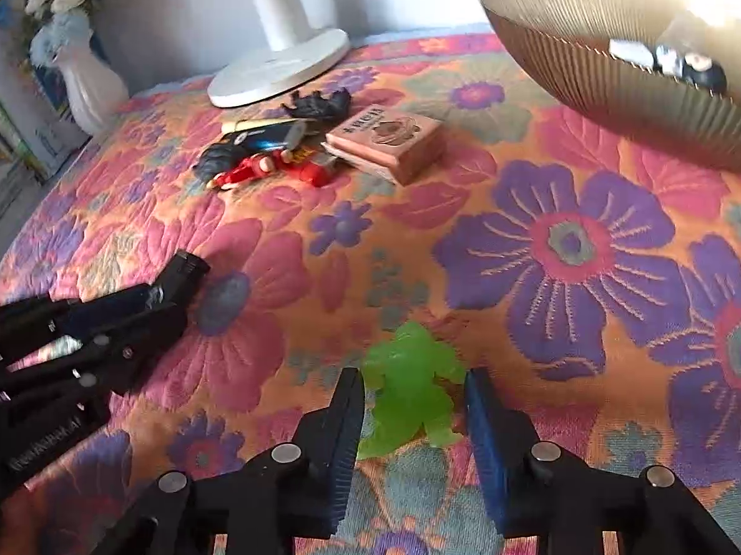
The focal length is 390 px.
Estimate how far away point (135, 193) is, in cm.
25.8
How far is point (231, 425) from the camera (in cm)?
13.2
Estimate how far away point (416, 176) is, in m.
0.20
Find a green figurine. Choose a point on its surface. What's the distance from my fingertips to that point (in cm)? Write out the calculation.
Where the fingertips would meet: at (412, 387), depth ≈ 12.9 cm
Green figurine: at (403, 366), depth ≈ 11.9 cm
Forward = object depth − fingertip depth = 11.9 − 12.9 = -1.0 cm
Right of the fingertips ≈ -0.3 cm
Down from the fingertips ≈ -1.0 cm
Total distance = √(forward² + right² + down²) = √((-1.0)² + (-0.3)² + (-1.0)²) = 1.4 cm
